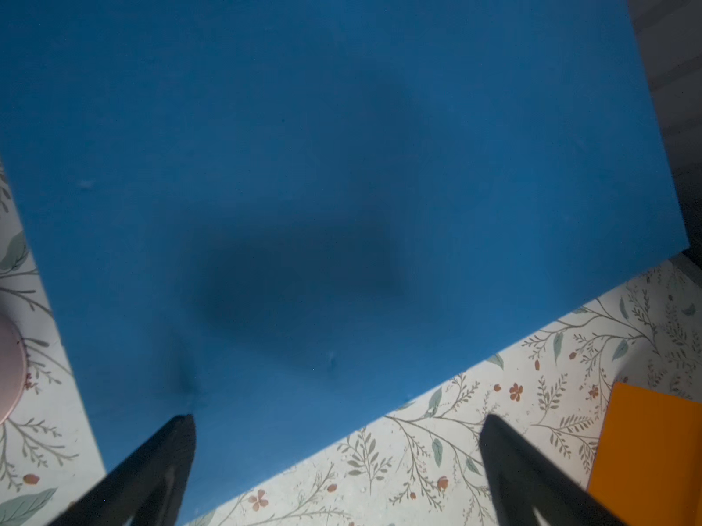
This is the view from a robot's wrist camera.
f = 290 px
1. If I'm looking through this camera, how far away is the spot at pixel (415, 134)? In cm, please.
The camera is 14.3cm from the spot at pixel (415, 134).
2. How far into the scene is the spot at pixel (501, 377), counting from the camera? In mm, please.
The spot at pixel (501, 377) sits about 300mm away.
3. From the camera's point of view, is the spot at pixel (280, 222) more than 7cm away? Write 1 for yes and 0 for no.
1
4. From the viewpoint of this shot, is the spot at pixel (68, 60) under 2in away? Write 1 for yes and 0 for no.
0
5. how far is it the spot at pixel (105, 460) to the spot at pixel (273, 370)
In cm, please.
Somewhere around 6.2cm.
